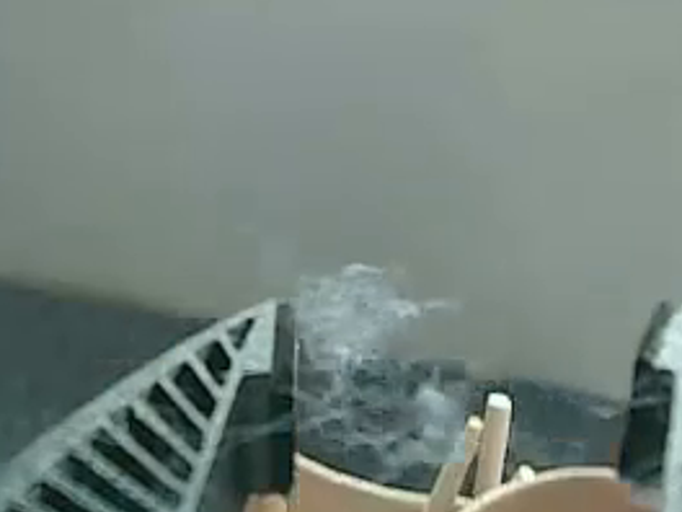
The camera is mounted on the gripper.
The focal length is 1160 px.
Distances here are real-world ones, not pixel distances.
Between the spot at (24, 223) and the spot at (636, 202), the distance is 31.0 centimeters.
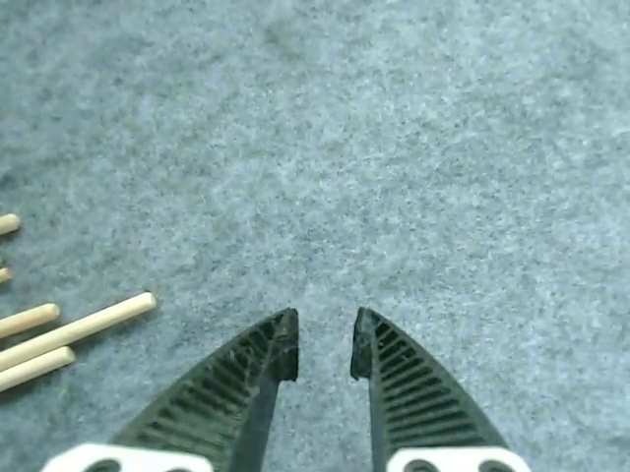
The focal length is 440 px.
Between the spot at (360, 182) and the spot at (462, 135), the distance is 4.2 centimeters.
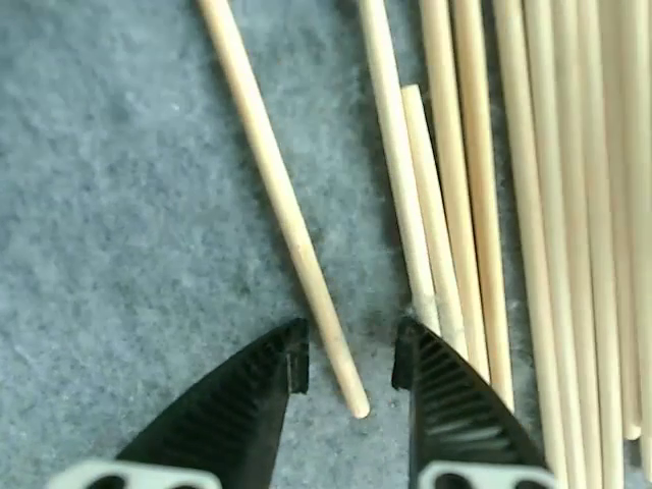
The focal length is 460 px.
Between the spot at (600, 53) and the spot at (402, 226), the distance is 6.1 centimeters.
